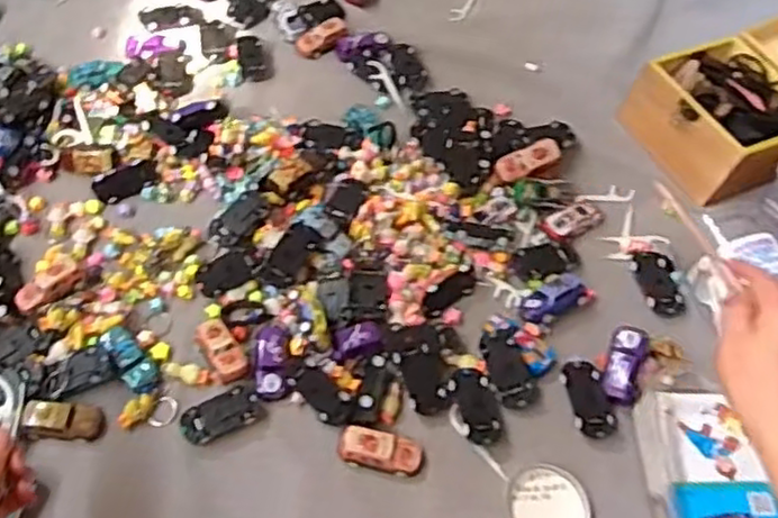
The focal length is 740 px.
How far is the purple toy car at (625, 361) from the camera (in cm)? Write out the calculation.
Edges: (636, 327), (615, 404)
True size ≈ 6.6 cm
Size in the image = √((636 − 615)² + (404 − 327)²) = 80 px
Depth = focal length × true size ÷ size in the image = 740 × 6.6 ÷ 80 = 61.0 cm
